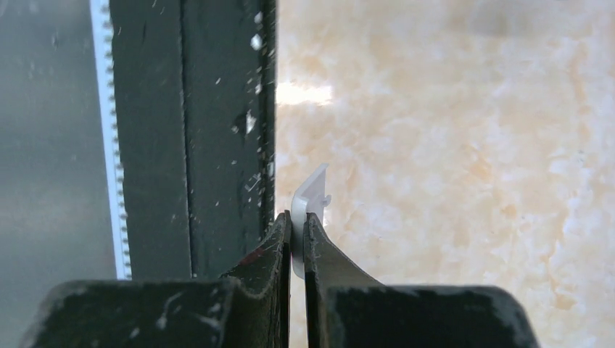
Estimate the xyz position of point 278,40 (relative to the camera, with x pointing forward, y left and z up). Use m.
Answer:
(0.245, 0.023, 0.106)

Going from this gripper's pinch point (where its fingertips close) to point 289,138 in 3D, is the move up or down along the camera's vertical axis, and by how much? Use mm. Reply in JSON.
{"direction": "up", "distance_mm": 52}

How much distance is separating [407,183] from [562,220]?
14.8 cm

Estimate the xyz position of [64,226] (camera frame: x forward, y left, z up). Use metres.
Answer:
(0.265, 0.208, -0.043)

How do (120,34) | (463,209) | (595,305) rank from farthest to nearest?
(595,305), (463,209), (120,34)

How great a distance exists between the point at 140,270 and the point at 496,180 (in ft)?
1.049

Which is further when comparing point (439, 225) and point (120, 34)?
point (439, 225)

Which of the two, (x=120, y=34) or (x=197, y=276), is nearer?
(x=120, y=34)

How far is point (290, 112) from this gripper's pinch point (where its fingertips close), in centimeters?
13.0

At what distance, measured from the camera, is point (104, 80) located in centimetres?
24.1

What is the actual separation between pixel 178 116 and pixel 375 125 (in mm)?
159

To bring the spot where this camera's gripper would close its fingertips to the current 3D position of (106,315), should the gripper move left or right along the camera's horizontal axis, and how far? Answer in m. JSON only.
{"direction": "left", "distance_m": 0.017}

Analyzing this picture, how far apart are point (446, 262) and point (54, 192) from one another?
345mm

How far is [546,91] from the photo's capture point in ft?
0.844

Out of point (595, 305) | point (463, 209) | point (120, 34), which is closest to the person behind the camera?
point (120, 34)

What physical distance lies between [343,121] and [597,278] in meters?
0.283

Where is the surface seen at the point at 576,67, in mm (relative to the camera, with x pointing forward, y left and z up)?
(254, -220, 89)

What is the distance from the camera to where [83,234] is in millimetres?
267

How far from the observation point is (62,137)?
0.249 m

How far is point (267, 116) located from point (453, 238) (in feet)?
0.645

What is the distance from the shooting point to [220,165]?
0.854 ft

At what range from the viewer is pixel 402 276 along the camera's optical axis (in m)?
0.287

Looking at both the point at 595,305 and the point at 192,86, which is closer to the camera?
the point at 192,86

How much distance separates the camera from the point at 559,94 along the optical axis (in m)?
0.258

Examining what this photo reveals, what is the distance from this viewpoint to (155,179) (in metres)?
0.256

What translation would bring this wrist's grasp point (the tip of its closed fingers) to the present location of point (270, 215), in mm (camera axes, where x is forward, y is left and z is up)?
(122, 28, -14)

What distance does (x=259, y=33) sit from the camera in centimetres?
24.2
